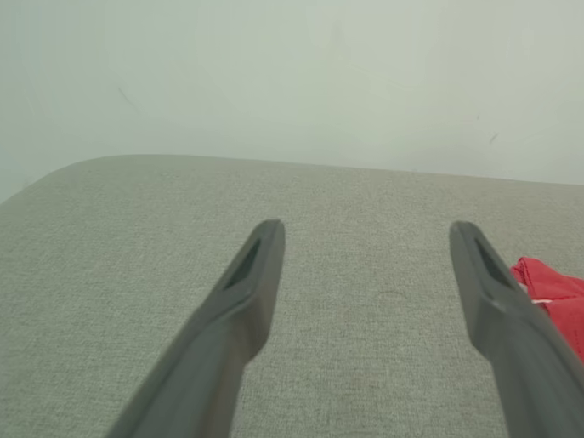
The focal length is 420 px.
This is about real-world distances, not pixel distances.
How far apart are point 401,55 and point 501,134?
8.32 inches

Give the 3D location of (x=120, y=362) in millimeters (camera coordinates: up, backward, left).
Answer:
(-83, -252, 98)

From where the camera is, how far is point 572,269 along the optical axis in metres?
0.304

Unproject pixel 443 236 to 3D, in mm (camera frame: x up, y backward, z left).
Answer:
(-15, -344, -131)

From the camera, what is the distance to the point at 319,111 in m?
0.657

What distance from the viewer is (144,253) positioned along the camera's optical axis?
0.339 meters

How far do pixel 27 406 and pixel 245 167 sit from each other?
1.043 feet

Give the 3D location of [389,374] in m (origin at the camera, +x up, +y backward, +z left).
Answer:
(-0.090, -0.233, -0.057)

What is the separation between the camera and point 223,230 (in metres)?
0.363

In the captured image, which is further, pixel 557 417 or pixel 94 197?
pixel 94 197

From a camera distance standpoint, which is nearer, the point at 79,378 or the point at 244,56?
the point at 79,378

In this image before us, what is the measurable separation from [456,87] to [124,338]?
0.571 m

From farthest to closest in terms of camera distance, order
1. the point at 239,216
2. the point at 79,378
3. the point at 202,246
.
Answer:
the point at 239,216
the point at 202,246
the point at 79,378

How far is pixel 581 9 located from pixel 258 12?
1.538 feet

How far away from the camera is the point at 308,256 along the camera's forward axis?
0.324 m

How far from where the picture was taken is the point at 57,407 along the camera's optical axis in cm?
23.1

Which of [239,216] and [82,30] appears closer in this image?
[239,216]

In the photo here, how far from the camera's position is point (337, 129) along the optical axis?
2.187 ft

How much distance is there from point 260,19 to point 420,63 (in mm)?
243

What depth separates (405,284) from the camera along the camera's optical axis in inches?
11.50

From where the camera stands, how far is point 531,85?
59.7 centimetres

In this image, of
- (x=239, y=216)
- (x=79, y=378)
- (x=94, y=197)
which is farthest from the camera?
(x=94, y=197)

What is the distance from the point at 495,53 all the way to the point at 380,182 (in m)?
0.325
